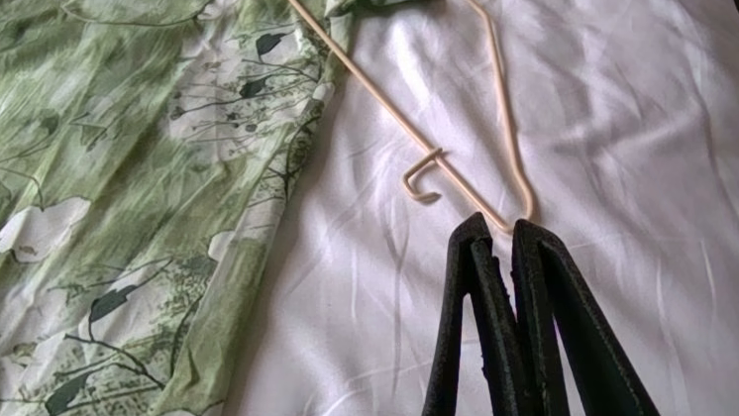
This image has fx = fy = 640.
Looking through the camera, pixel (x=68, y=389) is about 279 mm away.
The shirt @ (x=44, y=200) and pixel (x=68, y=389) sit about 116 mm from each other.
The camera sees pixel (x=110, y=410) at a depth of 269 mm.
